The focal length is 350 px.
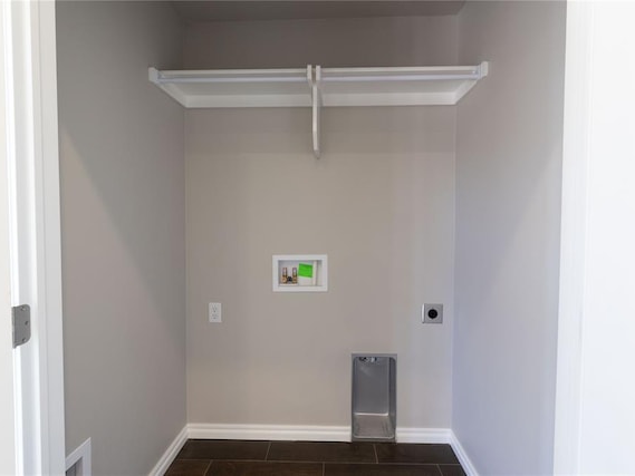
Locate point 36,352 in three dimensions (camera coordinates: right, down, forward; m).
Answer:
(-0.59, 0.24, 0.76)

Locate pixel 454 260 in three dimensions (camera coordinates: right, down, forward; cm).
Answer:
(80, 13, 204)

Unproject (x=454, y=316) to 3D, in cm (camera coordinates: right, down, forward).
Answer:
(80, 46, 204)

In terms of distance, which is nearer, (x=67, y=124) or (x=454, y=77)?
(x=67, y=124)

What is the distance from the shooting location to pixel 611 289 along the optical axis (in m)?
0.55

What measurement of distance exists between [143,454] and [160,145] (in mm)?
1497

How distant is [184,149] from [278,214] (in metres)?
0.67

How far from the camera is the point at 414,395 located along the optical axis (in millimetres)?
2086

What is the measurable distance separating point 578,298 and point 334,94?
5.52 feet

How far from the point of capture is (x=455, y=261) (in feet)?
6.64

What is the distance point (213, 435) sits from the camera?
2141mm

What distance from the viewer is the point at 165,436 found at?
1.91 m

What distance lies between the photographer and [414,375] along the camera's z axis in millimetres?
2084

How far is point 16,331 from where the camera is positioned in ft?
2.35

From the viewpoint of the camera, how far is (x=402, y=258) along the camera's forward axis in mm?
2059

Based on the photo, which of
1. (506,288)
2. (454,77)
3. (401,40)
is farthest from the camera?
(401,40)

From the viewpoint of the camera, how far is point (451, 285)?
2050 mm

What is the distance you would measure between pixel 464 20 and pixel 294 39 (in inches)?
37.4

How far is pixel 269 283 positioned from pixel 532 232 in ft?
4.60

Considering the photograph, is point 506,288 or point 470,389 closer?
point 506,288

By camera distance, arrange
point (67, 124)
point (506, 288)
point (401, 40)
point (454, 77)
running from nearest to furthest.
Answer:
point (67, 124) < point (506, 288) < point (454, 77) < point (401, 40)

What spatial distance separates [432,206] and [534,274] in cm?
89

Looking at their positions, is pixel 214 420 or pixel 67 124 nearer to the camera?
pixel 67 124
